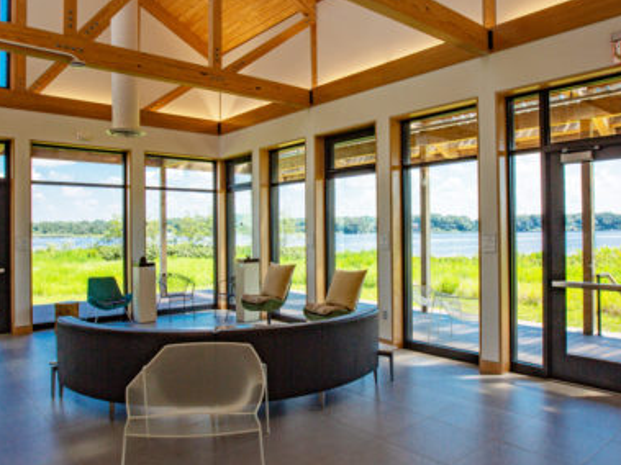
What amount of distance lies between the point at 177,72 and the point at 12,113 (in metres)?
3.00

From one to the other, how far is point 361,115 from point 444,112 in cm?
114

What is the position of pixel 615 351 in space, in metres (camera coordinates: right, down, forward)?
(2.64, 1.03, 4.33)

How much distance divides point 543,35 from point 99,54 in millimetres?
4357

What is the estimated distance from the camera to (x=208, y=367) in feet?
10.2

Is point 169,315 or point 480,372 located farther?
point 169,315

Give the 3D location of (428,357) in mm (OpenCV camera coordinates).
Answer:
(1324, 1399, 5667)

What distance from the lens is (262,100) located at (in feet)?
24.4

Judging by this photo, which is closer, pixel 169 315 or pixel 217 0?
pixel 217 0

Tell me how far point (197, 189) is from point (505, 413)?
6781 mm

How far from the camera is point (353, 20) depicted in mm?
6605

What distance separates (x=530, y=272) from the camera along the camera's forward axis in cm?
496

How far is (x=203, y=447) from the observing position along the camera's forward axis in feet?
11.0

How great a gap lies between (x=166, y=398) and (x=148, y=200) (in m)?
6.01

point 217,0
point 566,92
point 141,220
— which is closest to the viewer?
point 566,92

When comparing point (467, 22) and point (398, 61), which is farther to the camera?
point (398, 61)

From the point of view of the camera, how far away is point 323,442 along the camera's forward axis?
3.38 metres

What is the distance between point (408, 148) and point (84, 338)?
4.08m

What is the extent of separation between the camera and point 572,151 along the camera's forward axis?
180 inches

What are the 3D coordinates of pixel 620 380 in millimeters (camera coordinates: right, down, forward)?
(2646, 1264, 4267)

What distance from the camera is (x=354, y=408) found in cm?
403

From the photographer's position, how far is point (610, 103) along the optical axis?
436 centimetres

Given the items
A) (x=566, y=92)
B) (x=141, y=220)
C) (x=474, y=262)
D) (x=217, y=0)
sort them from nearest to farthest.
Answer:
1. (x=566, y=92)
2. (x=474, y=262)
3. (x=217, y=0)
4. (x=141, y=220)
